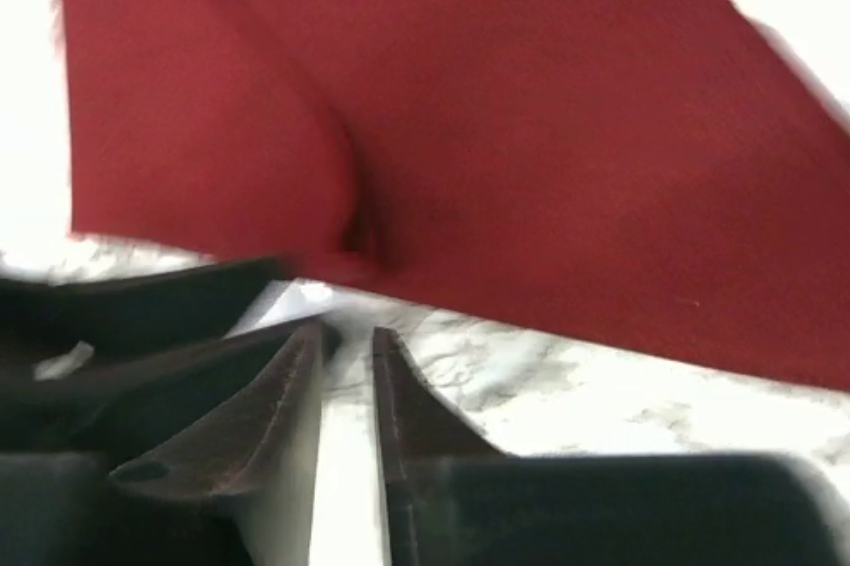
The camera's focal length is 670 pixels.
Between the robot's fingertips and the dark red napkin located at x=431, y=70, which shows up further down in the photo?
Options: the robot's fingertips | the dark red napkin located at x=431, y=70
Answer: the robot's fingertips
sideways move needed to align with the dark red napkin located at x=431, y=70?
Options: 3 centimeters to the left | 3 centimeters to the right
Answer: 3 centimeters to the right
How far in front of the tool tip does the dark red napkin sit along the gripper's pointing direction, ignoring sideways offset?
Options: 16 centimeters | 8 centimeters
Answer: 16 centimeters
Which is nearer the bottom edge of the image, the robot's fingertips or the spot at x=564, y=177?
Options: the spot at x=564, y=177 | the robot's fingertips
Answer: the robot's fingertips
